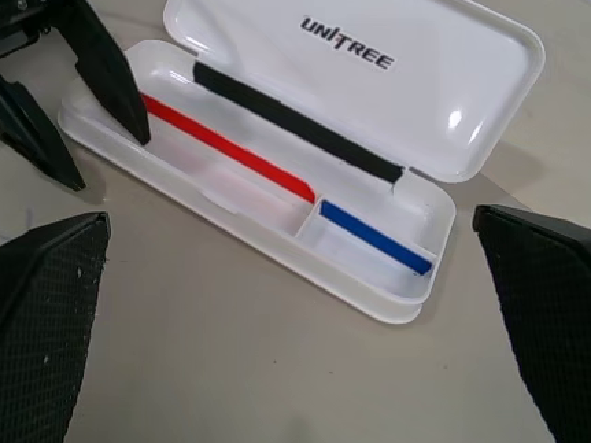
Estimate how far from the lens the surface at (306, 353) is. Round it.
22 cm

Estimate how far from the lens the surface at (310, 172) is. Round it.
29 cm

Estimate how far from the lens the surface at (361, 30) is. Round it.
28 cm

